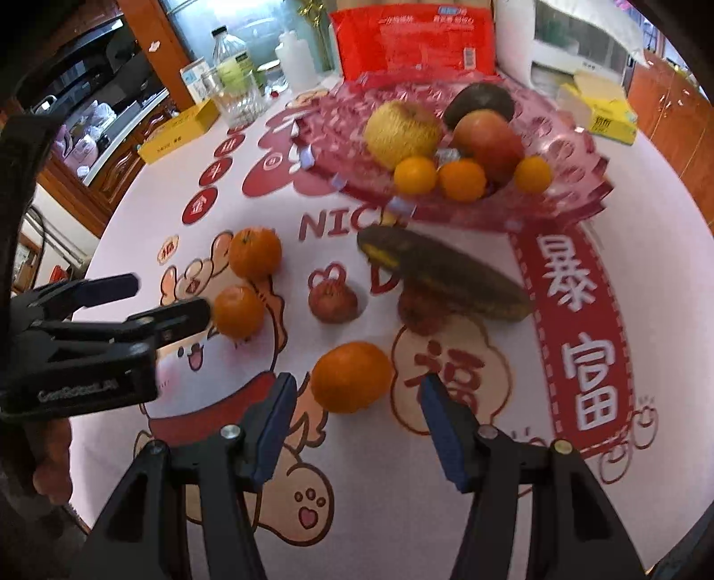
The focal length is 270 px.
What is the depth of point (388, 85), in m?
0.233
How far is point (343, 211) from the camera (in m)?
0.229
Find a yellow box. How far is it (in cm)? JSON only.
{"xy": [197, 119], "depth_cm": 35.6}
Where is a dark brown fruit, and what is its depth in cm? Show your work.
Pixel: (333, 300)
Opposite edges: (308, 300), (357, 300)
Span in the image = 357 - 308 = 49 px
Physical span ≈ 3.1 cm
Distance = focal length · physical span / span in the image = 270 · 3.1 / 49 = 17.1 cm
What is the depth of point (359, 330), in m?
0.184
